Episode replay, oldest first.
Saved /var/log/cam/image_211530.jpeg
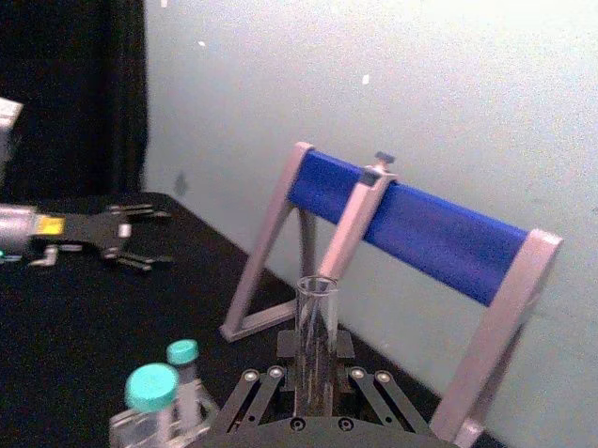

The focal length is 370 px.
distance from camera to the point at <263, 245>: 0.474 m.
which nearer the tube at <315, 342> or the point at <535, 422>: The tube at <315, 342>.
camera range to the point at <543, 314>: 0.388 m.
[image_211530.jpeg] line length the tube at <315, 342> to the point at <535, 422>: 0.407 m.
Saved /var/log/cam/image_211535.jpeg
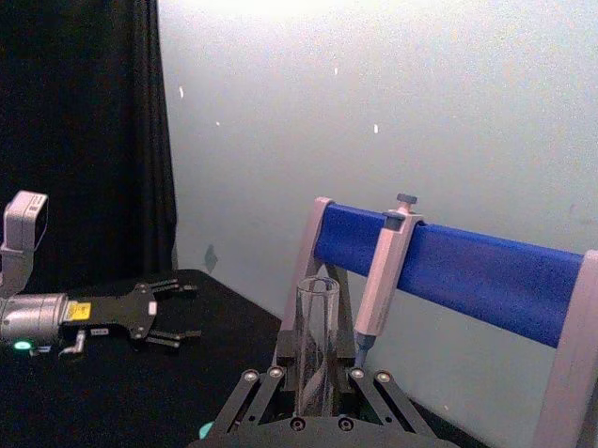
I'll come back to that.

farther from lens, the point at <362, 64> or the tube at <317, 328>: The point at <362, 64>.
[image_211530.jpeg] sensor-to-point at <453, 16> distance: 0.409 m.
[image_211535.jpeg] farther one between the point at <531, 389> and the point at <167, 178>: The point at <167, 178>.
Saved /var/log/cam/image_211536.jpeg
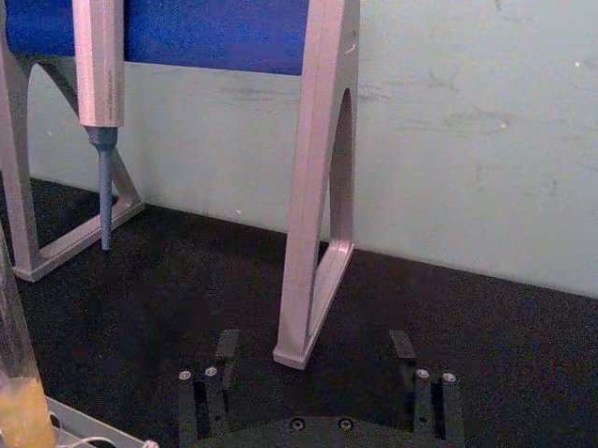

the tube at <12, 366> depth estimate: 0.160 m.
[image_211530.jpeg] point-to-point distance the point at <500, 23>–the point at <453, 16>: 0.053 m.
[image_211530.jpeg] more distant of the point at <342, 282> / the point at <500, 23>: The point at <342, 282>.
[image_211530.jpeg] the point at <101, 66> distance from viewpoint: 0.913 m.
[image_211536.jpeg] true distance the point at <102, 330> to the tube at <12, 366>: 0.161 m.
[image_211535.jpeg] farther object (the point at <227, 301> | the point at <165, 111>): The point at <165, 111>.
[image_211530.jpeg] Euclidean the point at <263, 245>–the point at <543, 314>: 0.322 m.
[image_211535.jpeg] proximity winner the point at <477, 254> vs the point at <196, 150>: The point at <477, 254>.
